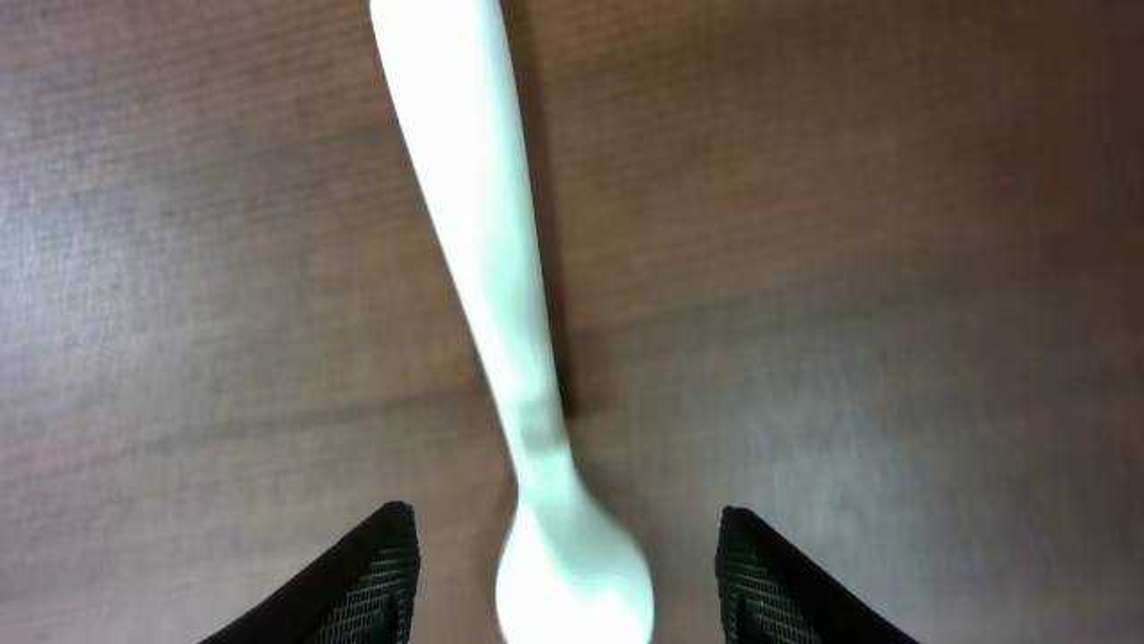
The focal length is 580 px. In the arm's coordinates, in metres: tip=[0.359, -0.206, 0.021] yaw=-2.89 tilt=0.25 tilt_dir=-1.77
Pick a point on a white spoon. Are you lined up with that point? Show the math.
White spoon: at (574, 580)
Where the gripper would land: (553, 465)
Offset right in the image ≈ 0.005 m
Offset up in the image ≈ -0.025 m
Image right, in the arm's axes = (cos(yaw), sin(yaw)) = (cos(-2.89), sin(-2.89)) = (-0.969, -0.249)
Image up, in the arm's axes = (-sin(yaw), cos(yaw)) = (0.249, -0.969)
Move = offset right × image right + offset up × image up = 0.005 × (-0.969, -0.249) + (-0.025) × (0.249, -0.969) = (-0.011, 0.023) m
Goal = tip + move = (0.359, -0.206) + (-0.011, 0.023) = (0.348, -0.183) m
Length of the move = √((-0.011)² + 0.023²) = 0.025 m
Lined up (within 0.02 m)? 0.025 ≥ 0.02, so no
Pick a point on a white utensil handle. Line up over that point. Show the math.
White utensil handle: at (442, 45)
Where the gripper would land: (553, 465)
Offset right in the image ≈ -0.019 m
Offset up in the image ≈ 0.080 m
Image right, in the arm's axes = (cos(yaw), sin(yaw)) = (cos(-2.89), sin(-2.89)) = (-0.969, -0.249)
Image up, in the arm's axes = (-sin(yaw), cos(yaw)) = (0.249, -0.969)
Move = offset right × image right + offset up × image up = -0.019 × (-0.969, -0.249) + 0.080 × (0.249, -0.969) = (0.038, -0.073) m
Goal = tip + move = (0.359, -0.206) + (0.038, -0.073) = (0.397, -0.279) m
Length of the move = √(0.038² + (-0.073)²) = 0.082 m
Lined up before the move (within 0.02 m)? 0.082 ≥ 0.02, so no
